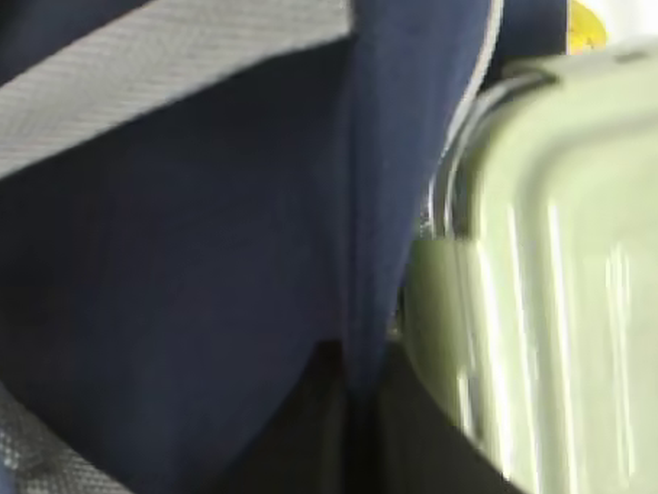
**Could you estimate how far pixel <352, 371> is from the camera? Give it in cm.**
11cm

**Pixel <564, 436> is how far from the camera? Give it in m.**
0.13m

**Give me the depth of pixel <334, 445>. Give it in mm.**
86mm

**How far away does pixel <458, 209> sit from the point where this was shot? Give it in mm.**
121mm

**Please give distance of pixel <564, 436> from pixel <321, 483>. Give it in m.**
0.07m

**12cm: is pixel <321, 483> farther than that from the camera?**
no

